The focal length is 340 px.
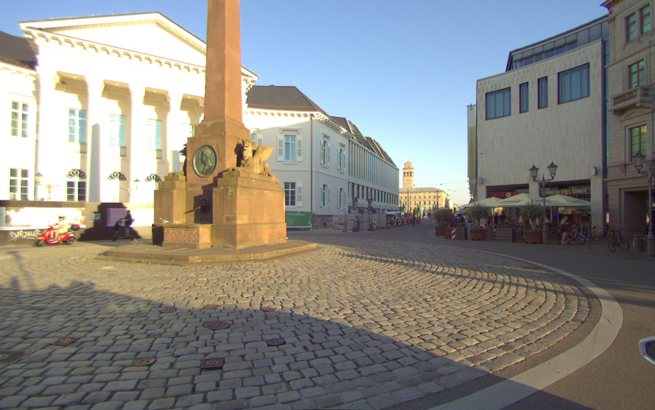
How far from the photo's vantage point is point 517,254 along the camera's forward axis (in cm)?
1209

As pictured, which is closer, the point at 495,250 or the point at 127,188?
the point at 495,250

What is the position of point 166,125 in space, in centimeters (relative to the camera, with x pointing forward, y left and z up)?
(3305, 1604, 778)

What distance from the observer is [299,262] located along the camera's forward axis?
8904 millimetres

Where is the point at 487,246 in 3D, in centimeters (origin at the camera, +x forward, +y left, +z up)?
(1512, -710, -167)

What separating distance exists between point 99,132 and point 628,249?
38214mm

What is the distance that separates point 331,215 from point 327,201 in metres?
2.21

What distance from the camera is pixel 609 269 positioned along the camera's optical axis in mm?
9368

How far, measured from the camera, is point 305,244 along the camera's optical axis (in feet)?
39.2

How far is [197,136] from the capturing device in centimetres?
1142

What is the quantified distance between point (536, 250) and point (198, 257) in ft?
42.3

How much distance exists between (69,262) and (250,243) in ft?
15.1

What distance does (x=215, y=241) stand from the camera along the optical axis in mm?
10347

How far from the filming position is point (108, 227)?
23423 millimetres

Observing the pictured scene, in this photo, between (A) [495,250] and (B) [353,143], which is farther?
(B) [353,143]

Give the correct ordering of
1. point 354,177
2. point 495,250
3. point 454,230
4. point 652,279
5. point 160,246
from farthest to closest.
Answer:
point 354,177
point 454,230
point 495,250
point 160,246
point 652,279

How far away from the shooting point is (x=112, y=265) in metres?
7.95

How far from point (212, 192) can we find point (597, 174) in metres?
27.5

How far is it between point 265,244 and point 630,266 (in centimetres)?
1099

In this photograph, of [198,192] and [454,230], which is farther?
[454,230]

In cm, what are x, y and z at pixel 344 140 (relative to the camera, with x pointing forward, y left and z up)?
(4867, -201, 927)

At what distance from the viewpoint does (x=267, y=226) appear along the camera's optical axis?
462 inches

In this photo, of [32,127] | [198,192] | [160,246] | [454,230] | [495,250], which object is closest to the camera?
[160,246]
